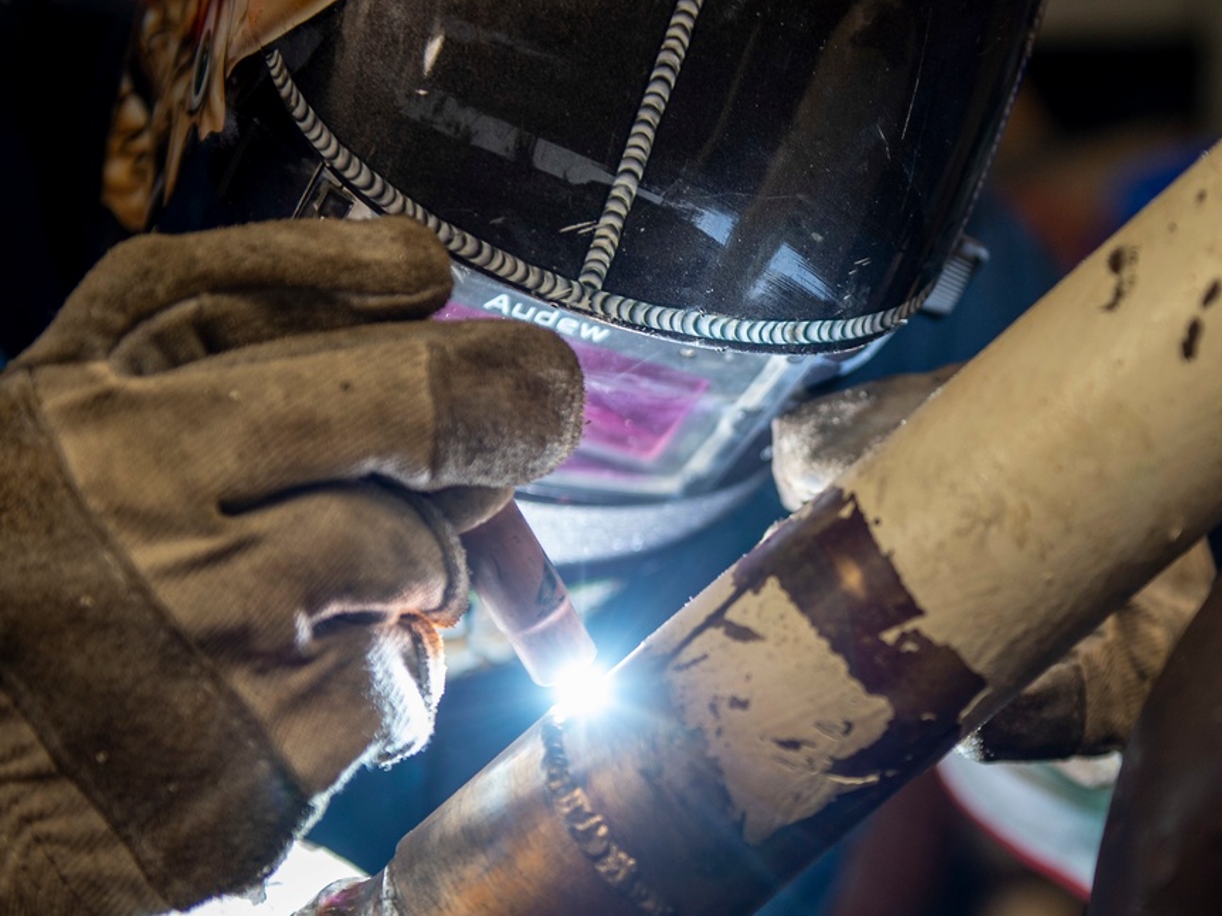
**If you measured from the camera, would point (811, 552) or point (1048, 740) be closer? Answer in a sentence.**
Of point (811, 552) and point (1048, 740), the shallower in depth is point (811, 552).

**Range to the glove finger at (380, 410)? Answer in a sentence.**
The camera depth at the glove finger at (380, 410) is 32.3 centimeters.

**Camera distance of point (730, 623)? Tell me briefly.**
The camera sees point (730, 623) at a depth of 32.1 centimeters.

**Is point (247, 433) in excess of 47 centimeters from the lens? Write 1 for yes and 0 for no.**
0

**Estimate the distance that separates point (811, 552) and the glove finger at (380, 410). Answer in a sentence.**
The direct distance between point (811, 552) and the glove finger at (380, 410) works out to 9.9 centimeters.

